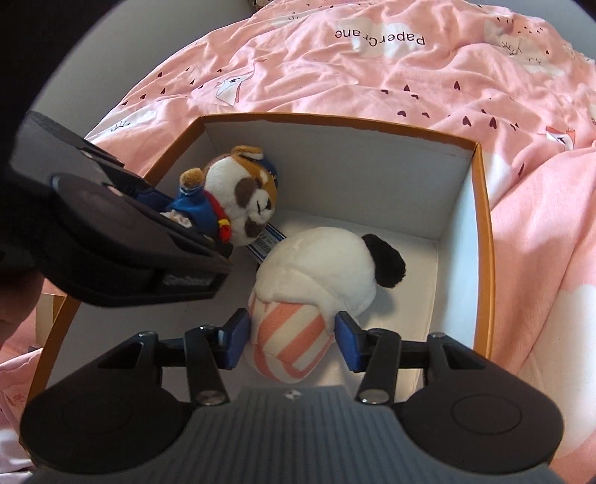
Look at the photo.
foreground pick, the box @ [480, 208] vs the point at [277, 226] ... box @ [480, 208]
Distance (the point at [277, 226], the box @ [480, 208]) (m) ... 0.182
the point at [401, 171] depth (from camera) (m) ... 0.183
